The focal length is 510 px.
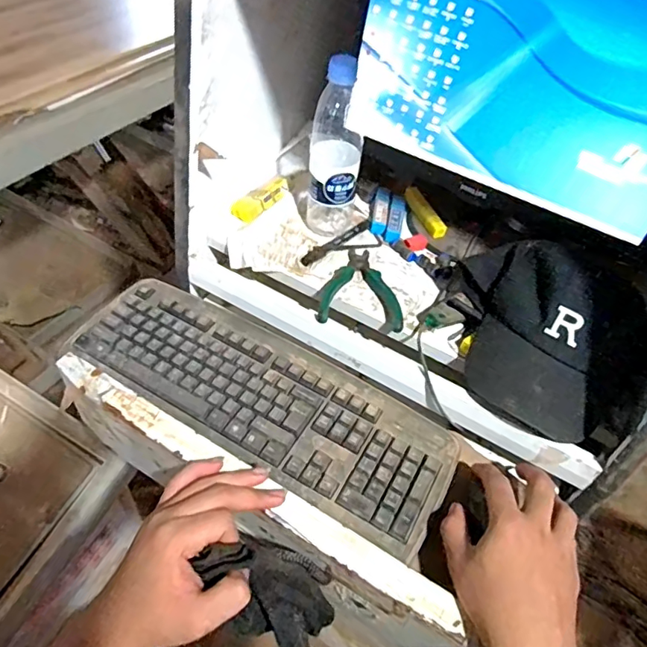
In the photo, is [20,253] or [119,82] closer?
[119,82]

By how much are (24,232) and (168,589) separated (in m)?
2.398

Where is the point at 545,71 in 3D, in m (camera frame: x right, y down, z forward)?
(0.250, -0.284, 0.577)

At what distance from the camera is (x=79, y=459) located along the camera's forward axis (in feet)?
2.701

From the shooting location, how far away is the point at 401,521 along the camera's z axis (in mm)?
487

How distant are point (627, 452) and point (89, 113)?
1511mm

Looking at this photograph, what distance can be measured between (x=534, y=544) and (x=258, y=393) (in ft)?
0.999

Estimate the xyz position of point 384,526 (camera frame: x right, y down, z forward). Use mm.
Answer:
(58, 192, 485)

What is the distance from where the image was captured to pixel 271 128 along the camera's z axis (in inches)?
28.09

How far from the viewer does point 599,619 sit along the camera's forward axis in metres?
1.544

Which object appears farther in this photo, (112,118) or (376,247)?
(112,118)

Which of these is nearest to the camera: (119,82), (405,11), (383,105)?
(405,11)

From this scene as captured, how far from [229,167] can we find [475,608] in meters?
0.556

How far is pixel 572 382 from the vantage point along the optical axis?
50.5 cm

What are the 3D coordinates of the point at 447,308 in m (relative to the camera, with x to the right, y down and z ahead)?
(0.144, -0.018, 0.594)

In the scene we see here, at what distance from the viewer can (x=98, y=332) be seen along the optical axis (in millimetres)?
601

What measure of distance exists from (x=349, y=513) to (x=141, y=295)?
37.2 cm

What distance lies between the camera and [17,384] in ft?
2.750

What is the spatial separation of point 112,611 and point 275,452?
197 millimetres

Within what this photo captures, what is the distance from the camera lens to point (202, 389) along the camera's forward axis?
22.17 inches

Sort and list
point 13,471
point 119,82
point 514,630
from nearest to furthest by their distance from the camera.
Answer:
point 514,630, point 13,471, point 119,82

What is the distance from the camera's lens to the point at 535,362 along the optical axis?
1.675ft

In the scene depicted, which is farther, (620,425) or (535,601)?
(620,425)
